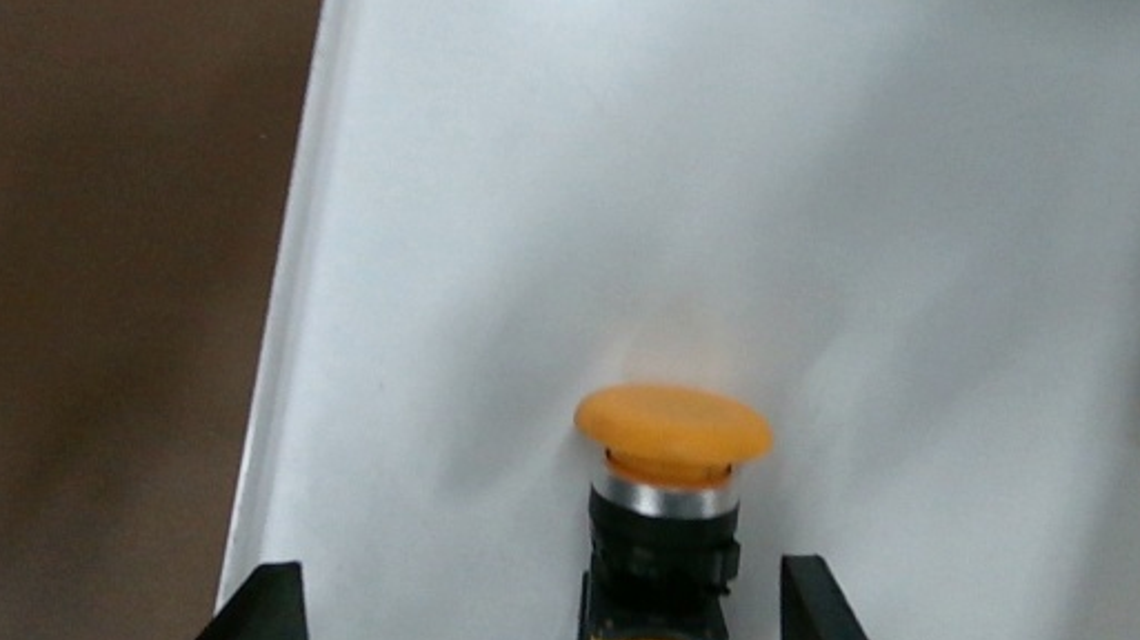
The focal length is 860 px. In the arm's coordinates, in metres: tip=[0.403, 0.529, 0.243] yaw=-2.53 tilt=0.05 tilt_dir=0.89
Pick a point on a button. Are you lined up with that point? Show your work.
Button: pixel (667, 552)
Going straight down, the gripper lands at: (568, 458)
Offset right in the picture ≈ 0.024 m
Offset up in the picture ≈ -0.007 m
Picture right, in the arm's axes = (cos(yaw), sin(yaw)) = (cos(-2.53), sin(-2.53)) = (-0.819, -0.574)
Picture up, in the arm's axes = (-sin(yaw), cos(yaw)) = (0.574, -0.819)
Move = offset right × picture right + offset up × picture up = 0.024 × (-0.819, -0.574) + (-0.007) × (0.574, -0.819) = (-0.024, -0.008) m
Target = tip + move = (0.403, 0.529) + (-0.024, -0.008) = (0.379, 0.521) m
Length of the move = √((-0.024)² + (-0.008)²) = 0.025 m
Lined up (within 0.02 m)? 0.025 ≥ 0.02, so no
